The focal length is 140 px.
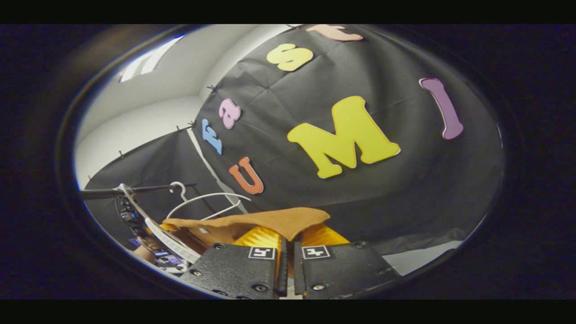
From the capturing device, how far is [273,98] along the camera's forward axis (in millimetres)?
503

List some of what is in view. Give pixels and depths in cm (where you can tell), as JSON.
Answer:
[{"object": "rail", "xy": [135, 191]}, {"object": "empty hanger", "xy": [202, 200]}, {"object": "garment", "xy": [270, 220], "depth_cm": 12.1}, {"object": "taped hanger", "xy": [166, 236]}]

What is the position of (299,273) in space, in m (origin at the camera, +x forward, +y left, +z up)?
(0.054, -0.006, -0.064)

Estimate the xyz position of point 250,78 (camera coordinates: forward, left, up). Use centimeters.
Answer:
(48.4, 18.8, 52.8)

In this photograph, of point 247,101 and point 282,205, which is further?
point 282,205

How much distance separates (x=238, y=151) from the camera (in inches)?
31.61

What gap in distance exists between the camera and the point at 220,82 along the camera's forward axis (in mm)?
553

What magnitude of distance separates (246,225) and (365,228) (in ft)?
2.561

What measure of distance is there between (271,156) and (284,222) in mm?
607

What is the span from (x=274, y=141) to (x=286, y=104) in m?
0.215

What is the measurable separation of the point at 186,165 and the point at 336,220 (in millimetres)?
1092

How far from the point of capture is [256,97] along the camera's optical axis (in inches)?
21.39

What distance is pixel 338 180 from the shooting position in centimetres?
58.8

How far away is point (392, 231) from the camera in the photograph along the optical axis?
542 mm

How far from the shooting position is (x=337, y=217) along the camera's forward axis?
0.705 m

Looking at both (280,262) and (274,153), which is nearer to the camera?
(280,262)

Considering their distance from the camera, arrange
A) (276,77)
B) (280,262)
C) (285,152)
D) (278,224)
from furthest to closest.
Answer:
1. (285,152)
2. (276,77)
3. (278,224)
4. (280,262)

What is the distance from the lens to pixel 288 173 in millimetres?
708
